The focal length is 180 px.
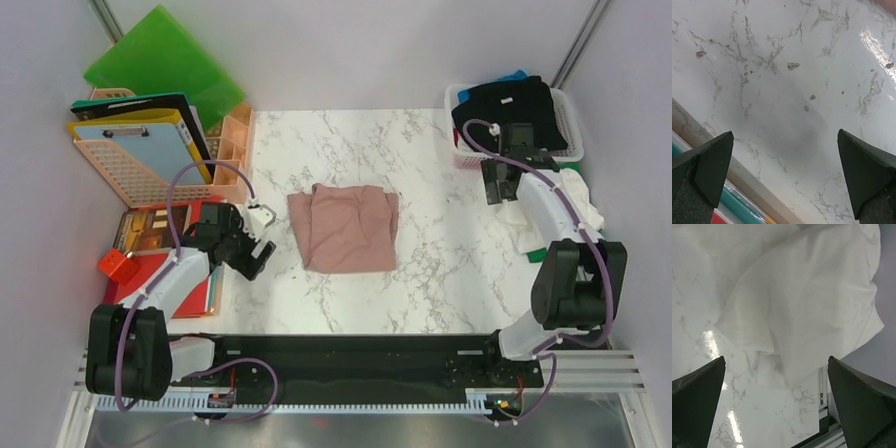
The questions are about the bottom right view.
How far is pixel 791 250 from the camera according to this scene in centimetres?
19.0

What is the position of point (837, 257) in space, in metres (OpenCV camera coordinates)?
(0.057, -0.085, 0.199)

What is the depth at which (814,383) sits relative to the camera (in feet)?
1.18

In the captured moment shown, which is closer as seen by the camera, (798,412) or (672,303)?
(672,303)

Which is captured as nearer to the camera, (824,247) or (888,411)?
(888,411)

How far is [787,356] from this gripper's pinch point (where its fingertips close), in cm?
7.4

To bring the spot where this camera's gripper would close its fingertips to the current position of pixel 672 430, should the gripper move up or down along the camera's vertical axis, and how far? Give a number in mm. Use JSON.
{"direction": "down", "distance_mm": 19}

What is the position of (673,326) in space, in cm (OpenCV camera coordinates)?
(-13.6, -1.2, 21.7)

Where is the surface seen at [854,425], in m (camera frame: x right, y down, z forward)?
(0.038, 0.049, 0.100)

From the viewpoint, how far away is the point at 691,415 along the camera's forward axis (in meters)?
0.09

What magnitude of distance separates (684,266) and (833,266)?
170 millimetres

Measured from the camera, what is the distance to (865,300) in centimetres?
23.5

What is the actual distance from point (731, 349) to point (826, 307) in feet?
0.47

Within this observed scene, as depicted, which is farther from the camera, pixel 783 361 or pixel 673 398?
pixel 783 361

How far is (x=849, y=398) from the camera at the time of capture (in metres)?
0.11

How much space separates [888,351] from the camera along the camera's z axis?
299 millimetres

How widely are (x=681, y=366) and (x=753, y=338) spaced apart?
0.10m

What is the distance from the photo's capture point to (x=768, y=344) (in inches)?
8.96

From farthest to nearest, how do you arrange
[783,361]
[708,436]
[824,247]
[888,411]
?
[783,361], [824,247], [708,436], [888,411]

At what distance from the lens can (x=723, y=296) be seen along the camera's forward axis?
23.6cm

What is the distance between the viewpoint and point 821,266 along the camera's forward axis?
202mm

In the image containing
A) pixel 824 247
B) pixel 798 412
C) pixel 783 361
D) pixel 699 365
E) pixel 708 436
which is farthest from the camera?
pixel 798 412

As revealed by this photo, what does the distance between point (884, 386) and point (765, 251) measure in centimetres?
21.3

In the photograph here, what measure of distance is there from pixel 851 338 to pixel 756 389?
168mm

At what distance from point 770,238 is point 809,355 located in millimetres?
156

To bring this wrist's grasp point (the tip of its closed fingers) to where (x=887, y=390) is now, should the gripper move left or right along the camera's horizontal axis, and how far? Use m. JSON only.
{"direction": "right", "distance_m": 0.053}

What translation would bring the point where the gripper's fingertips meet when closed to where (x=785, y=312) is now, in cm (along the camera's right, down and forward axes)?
(0.9, -4.9, 6.0)
